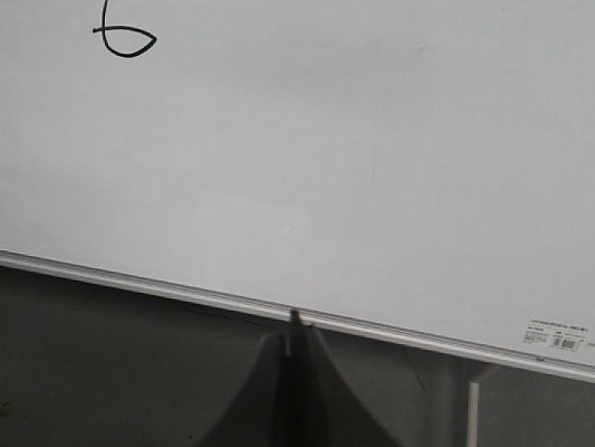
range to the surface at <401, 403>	41.2 inches.
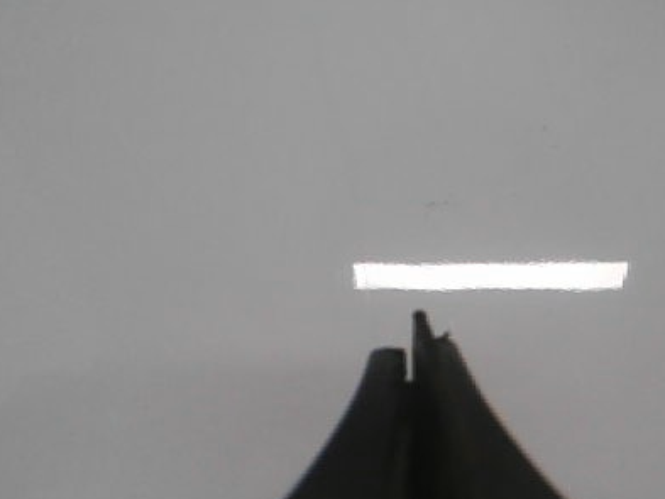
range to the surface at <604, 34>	13.1 inches.
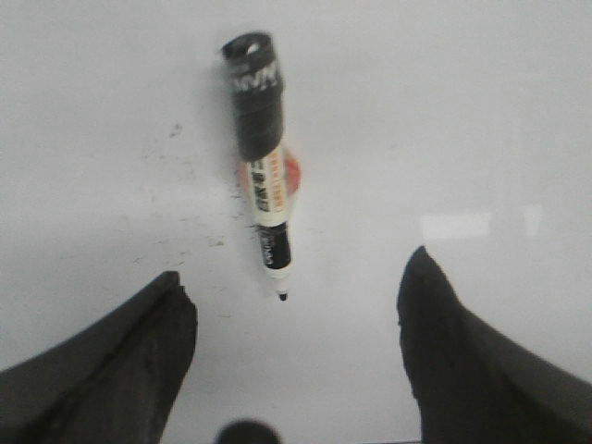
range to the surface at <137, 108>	8.0 inches.
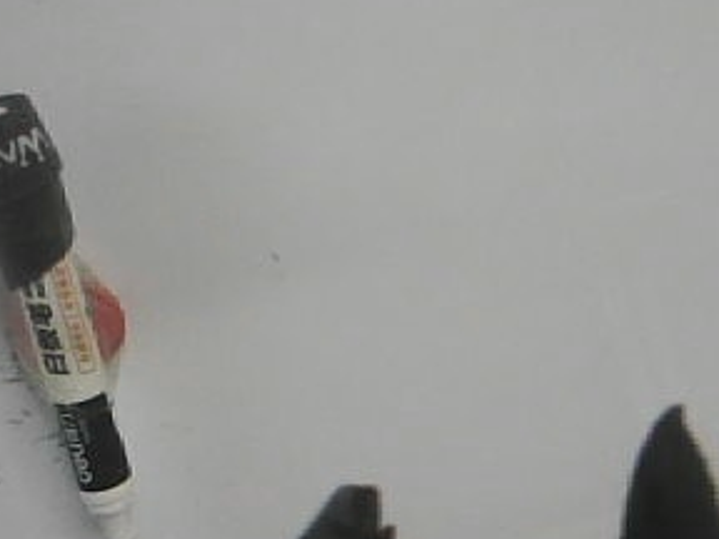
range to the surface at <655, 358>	15.4 inches.
